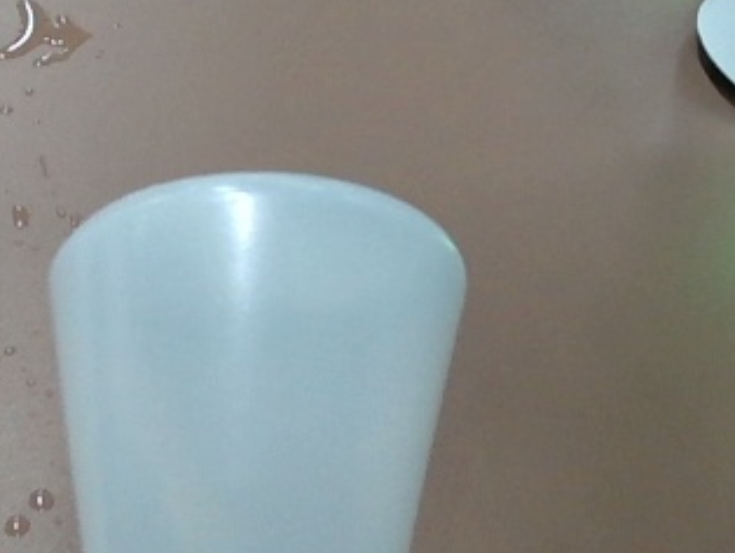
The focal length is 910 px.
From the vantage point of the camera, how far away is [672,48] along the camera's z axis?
0.575m

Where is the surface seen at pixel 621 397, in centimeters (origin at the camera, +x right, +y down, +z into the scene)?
(11.3, 5.4, 40.7)

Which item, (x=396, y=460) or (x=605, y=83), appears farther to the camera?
(x=605, y=83)

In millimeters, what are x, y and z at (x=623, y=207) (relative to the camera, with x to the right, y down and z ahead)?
(134, -36, 481)

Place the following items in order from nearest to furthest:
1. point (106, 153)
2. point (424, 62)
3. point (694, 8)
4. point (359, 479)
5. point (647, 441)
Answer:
point (359, 479)
point (647, 441)
point (106, 153)
point (424, 62)
point (694, 8)

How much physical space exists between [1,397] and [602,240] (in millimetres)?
294

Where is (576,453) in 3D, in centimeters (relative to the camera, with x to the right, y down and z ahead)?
(8.8, 7.5, 38.5)

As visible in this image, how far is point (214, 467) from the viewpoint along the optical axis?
4.24 inches

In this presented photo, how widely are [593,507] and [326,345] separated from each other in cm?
29.1

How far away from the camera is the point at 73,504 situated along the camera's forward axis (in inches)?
13.14

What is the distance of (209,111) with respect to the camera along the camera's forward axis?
1.545ft

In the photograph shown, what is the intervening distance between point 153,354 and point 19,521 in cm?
24.8

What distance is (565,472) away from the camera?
379mm

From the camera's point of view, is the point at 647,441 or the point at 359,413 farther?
the point at 647,441

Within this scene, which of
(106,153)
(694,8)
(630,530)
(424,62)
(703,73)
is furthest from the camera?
(694,8)

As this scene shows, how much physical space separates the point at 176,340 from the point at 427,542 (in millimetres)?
260

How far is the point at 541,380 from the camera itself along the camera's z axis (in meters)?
0.405

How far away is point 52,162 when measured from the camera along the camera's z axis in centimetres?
43.0

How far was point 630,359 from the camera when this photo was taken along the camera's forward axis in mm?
420

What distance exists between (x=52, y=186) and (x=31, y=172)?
1.4 cm

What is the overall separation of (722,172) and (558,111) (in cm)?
9.7

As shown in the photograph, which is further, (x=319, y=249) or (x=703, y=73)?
(x=703, y=73)

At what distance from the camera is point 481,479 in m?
0.370
